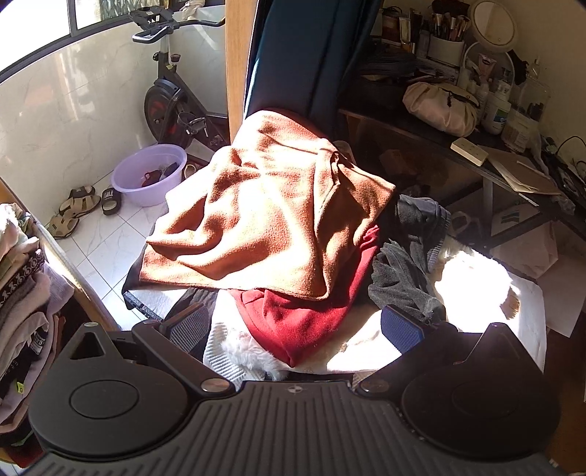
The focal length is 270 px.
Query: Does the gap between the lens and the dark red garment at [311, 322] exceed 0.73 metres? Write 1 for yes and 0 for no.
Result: 0
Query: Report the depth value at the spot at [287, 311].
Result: approximately 0.395 metres
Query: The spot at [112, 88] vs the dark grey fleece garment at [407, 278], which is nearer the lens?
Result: the dark grey fleece garment at [407, 278]
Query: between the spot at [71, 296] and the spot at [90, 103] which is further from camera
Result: the spot at [90, 103]
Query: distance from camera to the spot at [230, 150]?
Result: approximately 0.511 metres
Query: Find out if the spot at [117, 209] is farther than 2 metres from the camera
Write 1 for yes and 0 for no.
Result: 0
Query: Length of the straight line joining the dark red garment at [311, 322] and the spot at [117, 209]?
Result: approximately 1.379 metres
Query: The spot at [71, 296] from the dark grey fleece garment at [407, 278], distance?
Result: approximately 0.606 metres
